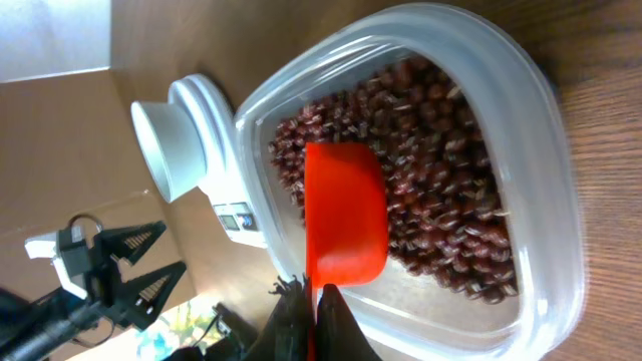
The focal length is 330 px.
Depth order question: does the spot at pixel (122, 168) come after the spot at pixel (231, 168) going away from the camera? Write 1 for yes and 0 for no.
1

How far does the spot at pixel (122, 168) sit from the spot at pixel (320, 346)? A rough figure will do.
1.17 metres.

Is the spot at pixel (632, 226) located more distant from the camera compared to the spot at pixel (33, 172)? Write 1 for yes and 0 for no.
0

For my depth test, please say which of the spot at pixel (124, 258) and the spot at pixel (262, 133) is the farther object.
The spot at pixel (124, 258).

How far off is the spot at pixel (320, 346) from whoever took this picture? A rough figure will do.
0.07 metres.

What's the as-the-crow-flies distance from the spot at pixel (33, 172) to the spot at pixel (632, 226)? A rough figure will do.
1.25 metres.

